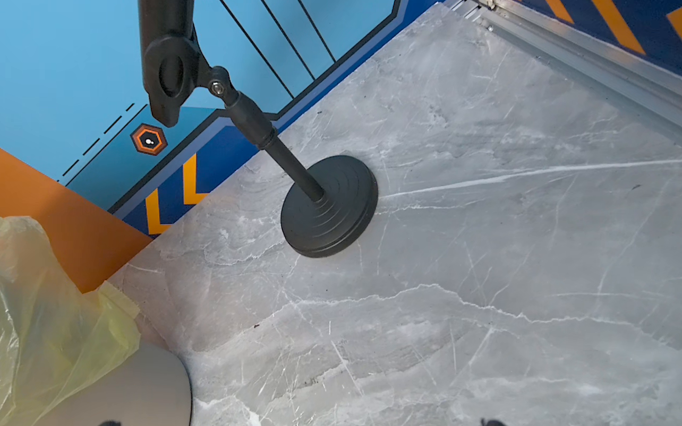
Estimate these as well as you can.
> what's the real distance the spot at pixel (190,253) to the microphone stand located at (329,206)
[A] 118 millimetres [B] 344 millimetres [C] 169 millimetres [D] 241 millimetres
[D]
> Report the point-to-point distance between the spot at pixel (240,257) and the spot at pixel (476,281).
[A] 152 millimetres [B] 269 millimetres
[B]
> For this photo, is the microphone stand located at (329,206) or the spot at pixel (190,253) closer to the camera?
[A] the spot at pixel (190,253) [B] the microphone stand located at (329,206)
[B]
> How far from the spot at pixel (121,403) is the spot at pixel (659,163)?
[A] 437 millimetres [B] 918 millimetres
[A]
> Where along the depth axis is the spot at pixel (344,32), counting from the camera?
[A] 327 millimetres [B] 147 millimetres [C] 489 millimetres [D] 219 millimetres
[C]
> What's the depth to the spot at pixel (451,52)?
[A] 1217 millimetres [B] 718 millimetres [C] 424 millimetres
[C]
> If I'm looking through this camera, how far away is the spot at pixel (659,163)?
[A] 269 millimetres [B] 410 millimetres [C] 626 millimetres [D] 177 millimetres
[A]
